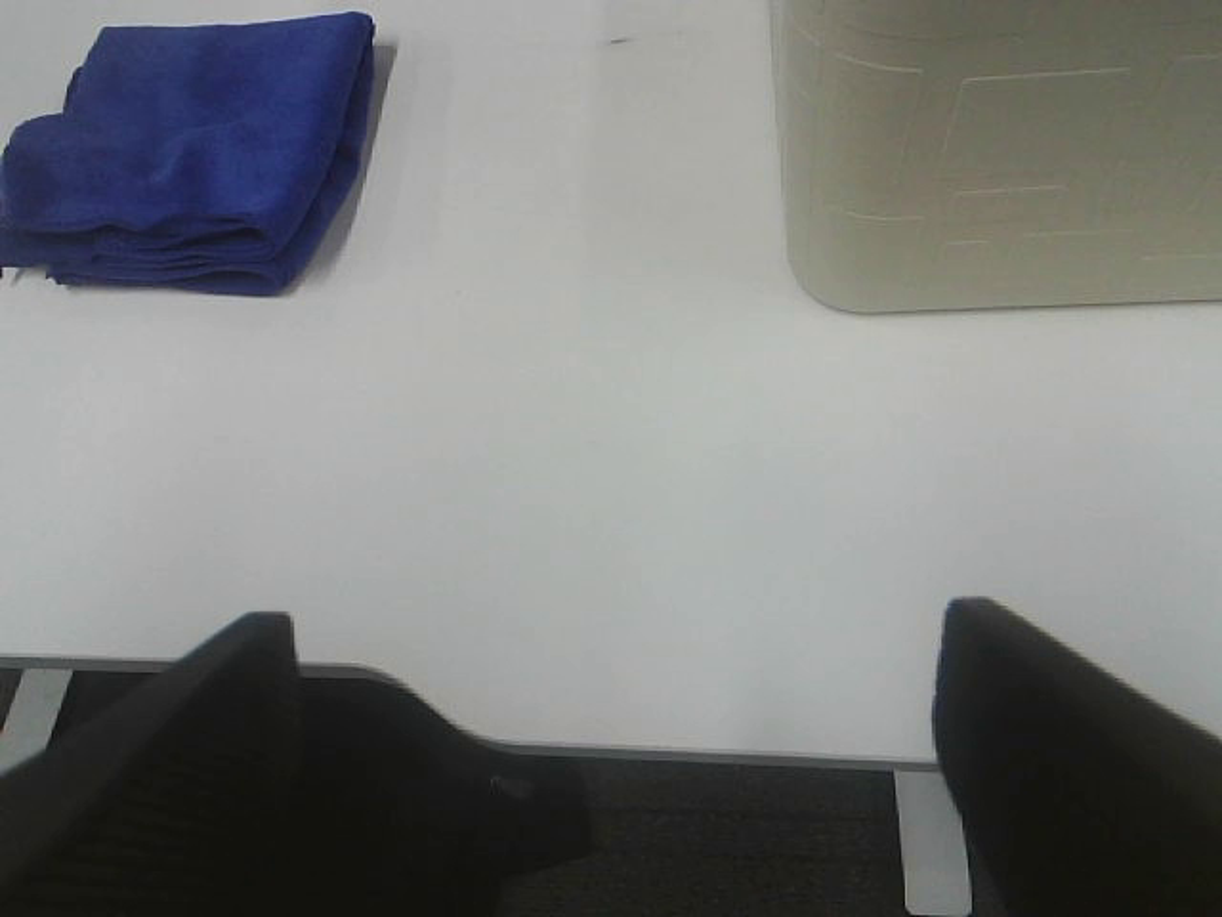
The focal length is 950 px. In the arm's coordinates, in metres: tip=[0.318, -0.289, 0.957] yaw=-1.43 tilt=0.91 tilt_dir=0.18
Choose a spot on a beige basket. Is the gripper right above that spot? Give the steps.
Beige basket: pixel (993, 172)
Where the gripper would land: (631, 870)
Offset right in the image ≈ 0.118 m
Offset up in the image ≈ 0.187 m
Image right, in the arm's axes = (cos(yaw), sin(yaw)) = (cos(-1.43), sin(-1.43)) = (0.140, -0.990)
Image up, in the arm's axes = (-sin(yaw), cos(yaw)) = (0.990, 0.140)
Move = offset right × image right + offset up × image up = 0.118 × (0.140, -0.990) + 0.187 × (0.990, 0.140) = (0.202, -0.091) m
New position = tip + move = (0.318, -0.289) + (0.202, -0.091) = (0.520, -0.380) m
Distance to move = √(0.202² + (-0.091)²) = 0.222 m
Lined up (within 0.02 m)? 0.222 ≥ 0.02, so no
